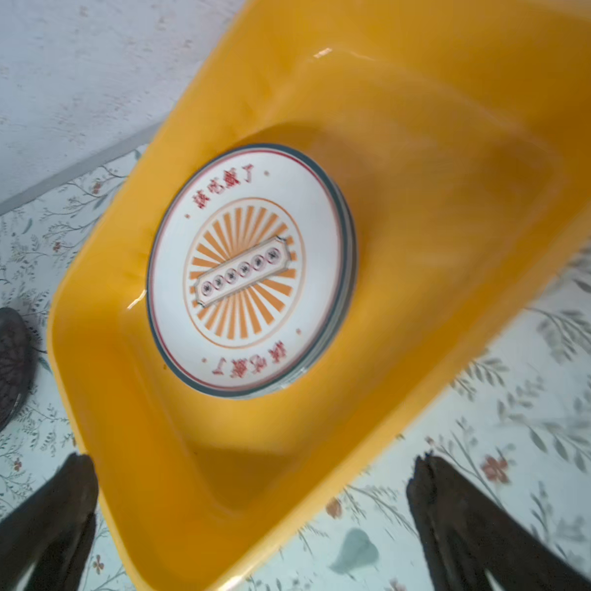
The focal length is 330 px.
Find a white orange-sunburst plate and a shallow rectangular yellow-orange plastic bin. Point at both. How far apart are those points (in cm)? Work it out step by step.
White orange-sunburst plate: pixel (252, 261), depth ≈ 25.2 cm
Shallow rectangular yellow-orange plastic bin: pixel (485, 119), depth ≈ 20.3 cm
Difference in the image plane ≈ 16.5 cm
Depth difference = 25.2 − 20.3 = 4.9 cm
Distance = √(difference in the image plane² + depth difference²) = √(16.5² + 4.9²) = 17.2 cm
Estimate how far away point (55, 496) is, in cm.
7.6
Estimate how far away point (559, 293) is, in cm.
18.0
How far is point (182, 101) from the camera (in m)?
0.251
